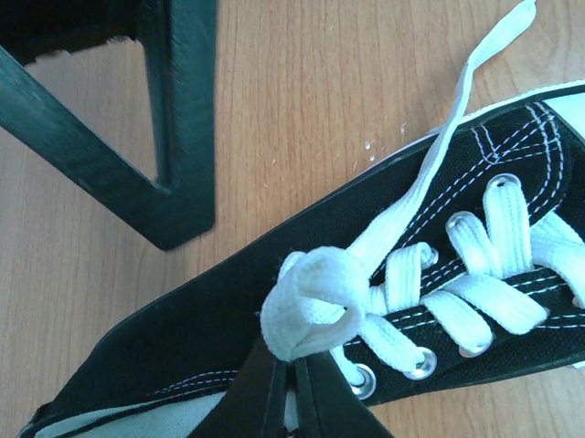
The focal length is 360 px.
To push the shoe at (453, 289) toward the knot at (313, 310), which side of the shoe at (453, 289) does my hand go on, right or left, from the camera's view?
right
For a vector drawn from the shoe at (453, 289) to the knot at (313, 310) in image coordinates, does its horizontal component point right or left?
left
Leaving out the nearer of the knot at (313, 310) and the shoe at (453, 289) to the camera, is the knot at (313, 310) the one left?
no
